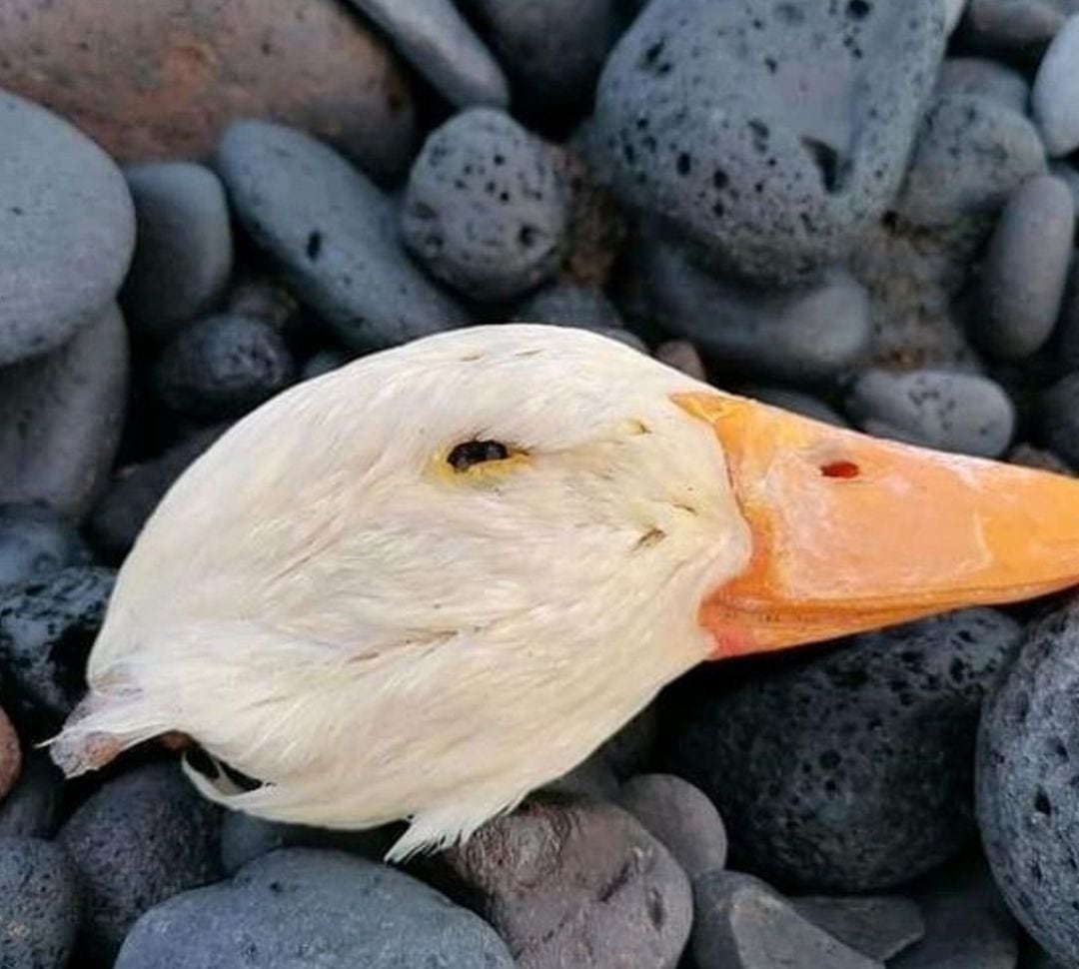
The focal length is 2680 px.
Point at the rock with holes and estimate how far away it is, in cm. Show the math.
Pixel: (847, 754)
Edge pixels: (724, 816), (1015, 647)
Size in pixels = √((1015 - 724)² + (816 - 647)²) = 337 px
Actual size ≈ 5.6 cm
Depth = focal length · actual size / size in pixels = 2680 · 5.6 / 337 = 44.5 cm
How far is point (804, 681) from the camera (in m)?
0.450
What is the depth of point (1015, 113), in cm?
52.8
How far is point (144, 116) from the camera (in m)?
0.532
